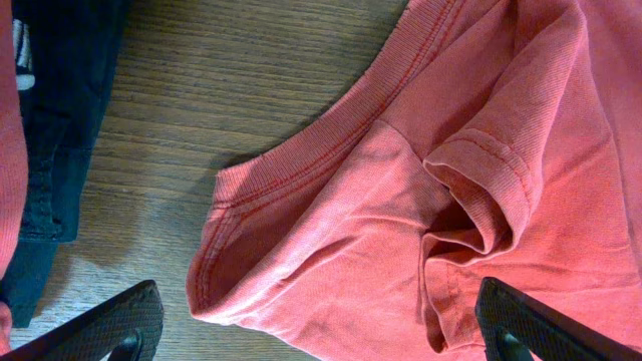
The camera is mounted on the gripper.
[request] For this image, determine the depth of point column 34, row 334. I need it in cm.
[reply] around 15.8 cm
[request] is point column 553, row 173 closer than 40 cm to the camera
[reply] yes
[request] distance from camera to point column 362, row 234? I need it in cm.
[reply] around 15.5 cm
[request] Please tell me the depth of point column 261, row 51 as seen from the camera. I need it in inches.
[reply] around 5.6 in
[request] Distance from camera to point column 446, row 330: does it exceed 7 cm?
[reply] yes
